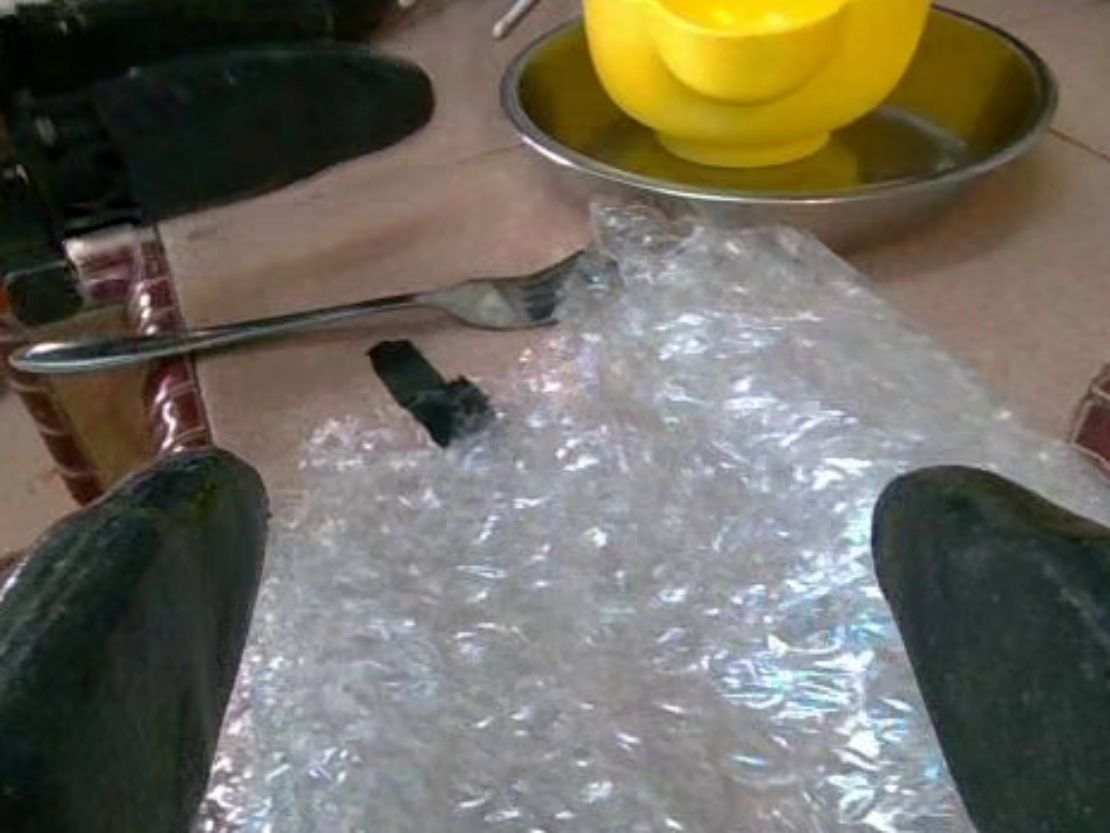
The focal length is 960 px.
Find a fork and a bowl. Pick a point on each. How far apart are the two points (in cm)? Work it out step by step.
Fork: pixel (514, 301), depth ~ 27.0 cm
Bowl: pixel (753, 39), depth ~ 24.4 cm
Difference in the image plane ~ 8.7 cm
Depth difference = 27.0 - 24.4 = 2.6 cm
Straight-line distance = sqrt(difference in the image plane**2 + depth difference**2) = sqrt(8.7**2 + 2.6**2) = 9.1 cm
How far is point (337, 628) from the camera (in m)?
0.165
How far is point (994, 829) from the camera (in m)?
0.080
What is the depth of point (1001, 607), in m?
0.077
